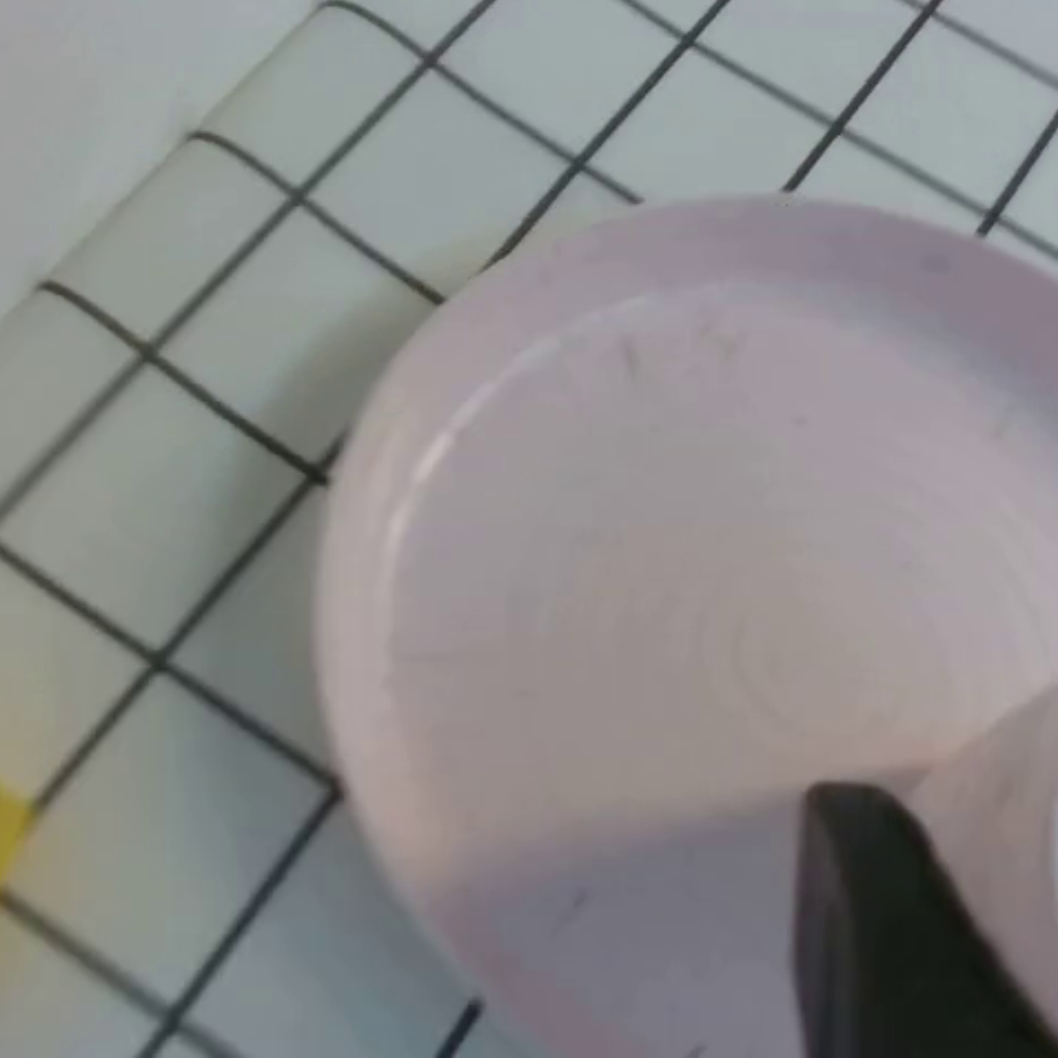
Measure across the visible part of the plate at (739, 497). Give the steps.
Physical size ~ 12.6 cm
Edges: (418, 335), (924, 764)
Size in the image = sqrt((924 - 418)**2 + (764 - 335)**2) = 663 px
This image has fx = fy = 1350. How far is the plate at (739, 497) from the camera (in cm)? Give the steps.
Depth = focal length * physical size / size in the image = 1350 * 12.6 / 663 = 25.7 cm
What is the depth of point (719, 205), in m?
0.284
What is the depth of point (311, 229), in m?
0.295
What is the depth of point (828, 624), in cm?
26.2
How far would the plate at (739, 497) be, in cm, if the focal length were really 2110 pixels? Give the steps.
Depth = focal length * physical size / size in the image = 2110 * 12.6 / 663 = 40.1 cm
